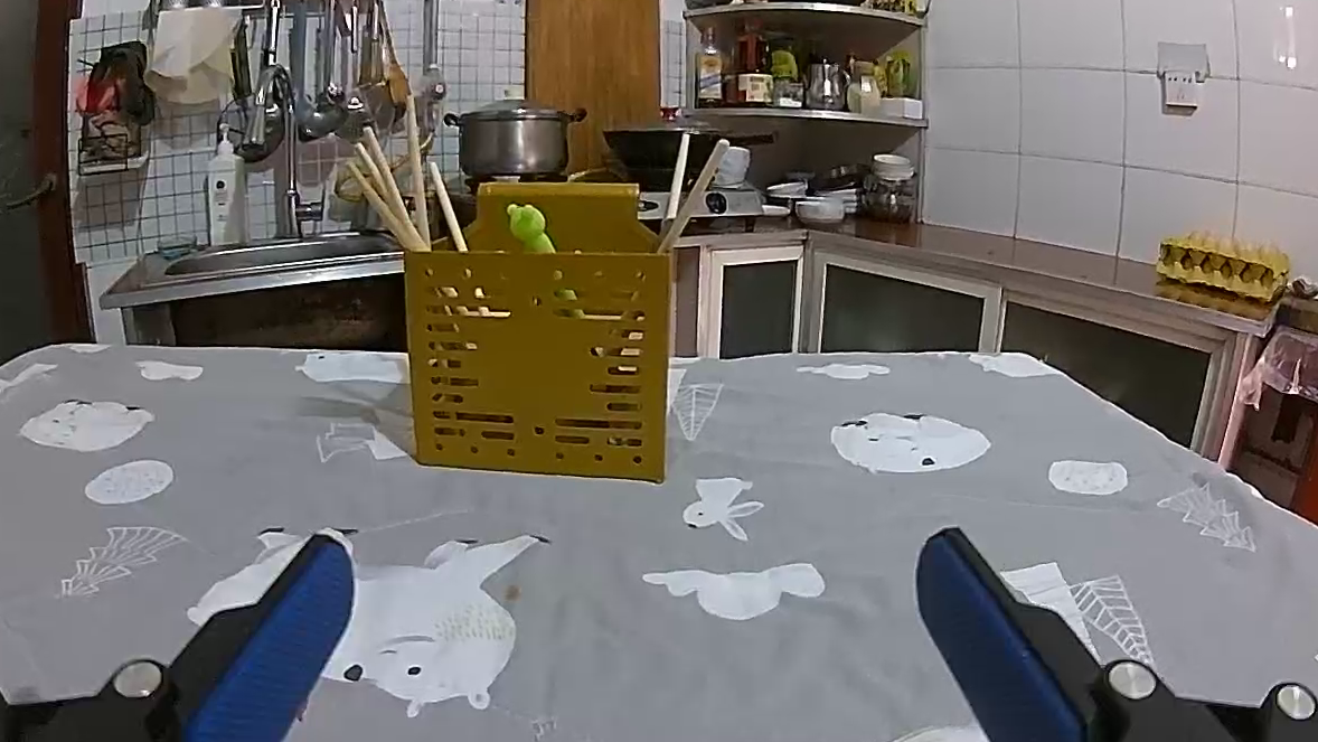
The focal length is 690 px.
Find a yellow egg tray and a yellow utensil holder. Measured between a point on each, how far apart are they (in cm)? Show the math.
Yellow egg tray: at (1216, 262), depth ≈ 102.1 cm
Yellow utensil holder: at (538, 358), depth ≈ 38.3 cm
Gap across the image ≈ 125.5 cm
Depth gap = 102.1 − 38.3 = 63.8 cm
Total distance = √(gap across the image² + depth gap²) = √(125.5² + 63.8²) = 140.8 cm
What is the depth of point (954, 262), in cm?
130.4
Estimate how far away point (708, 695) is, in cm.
22.1
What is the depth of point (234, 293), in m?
0.998
